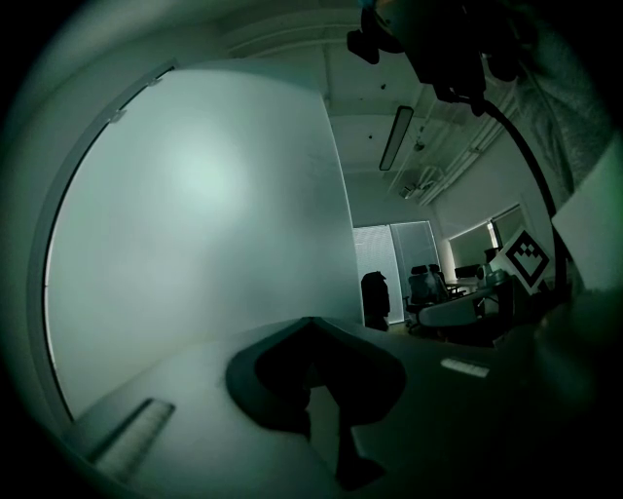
measured depth of point (411,234): 3.00 meters
lens-to-point (380,141) distance: 2.54 meters
depth of point (372,140): 2.53 meters
point (405,247) depth (from camera): 2.95 meters
point (423,138) vs point (406,172) nearer: point (423,138)
distance point (406,172) to point (411,234): 1.63 meters
depth of point (413,252): 2.88 meters
